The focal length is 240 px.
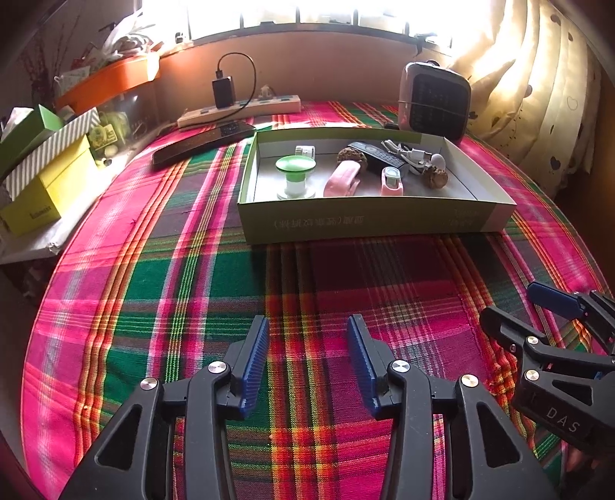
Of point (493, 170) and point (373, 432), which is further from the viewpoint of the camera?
point (493, 170)

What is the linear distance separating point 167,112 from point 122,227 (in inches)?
20.08

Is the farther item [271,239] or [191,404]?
[271,239]

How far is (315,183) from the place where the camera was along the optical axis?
0.712ft

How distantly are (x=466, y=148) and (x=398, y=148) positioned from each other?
0.248 m

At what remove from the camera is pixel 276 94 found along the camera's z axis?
48.9cm

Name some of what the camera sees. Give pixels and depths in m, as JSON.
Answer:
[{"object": "pink case", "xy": [341, 179], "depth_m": 0.180}, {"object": "charger", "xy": [223, 93], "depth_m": 0.366}, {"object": "green-topped stand", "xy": [296, 172], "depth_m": 0.174}, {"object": "black remote", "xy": [375, 153], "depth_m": 0.217}, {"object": "black phone", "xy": [203, 142], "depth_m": 0.286}, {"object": "pink clip", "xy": [390, 181], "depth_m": 0.186}]

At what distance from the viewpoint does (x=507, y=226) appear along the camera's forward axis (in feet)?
0.616

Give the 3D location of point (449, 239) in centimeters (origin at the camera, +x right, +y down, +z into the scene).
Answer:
(11.9, -1.9, 17.3)

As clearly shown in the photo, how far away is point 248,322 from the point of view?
0.430 ft

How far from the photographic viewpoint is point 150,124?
437 mm

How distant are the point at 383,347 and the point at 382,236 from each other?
103mm

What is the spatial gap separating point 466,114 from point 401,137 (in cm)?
15.5

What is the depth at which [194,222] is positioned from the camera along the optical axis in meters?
0.189

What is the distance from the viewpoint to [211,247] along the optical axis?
16.9cm

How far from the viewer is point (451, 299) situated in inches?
5.40

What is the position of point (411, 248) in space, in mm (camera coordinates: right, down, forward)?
(79, -10, 167)

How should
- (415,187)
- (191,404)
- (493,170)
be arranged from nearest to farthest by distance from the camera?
(191,404), (415,187), (493,170)
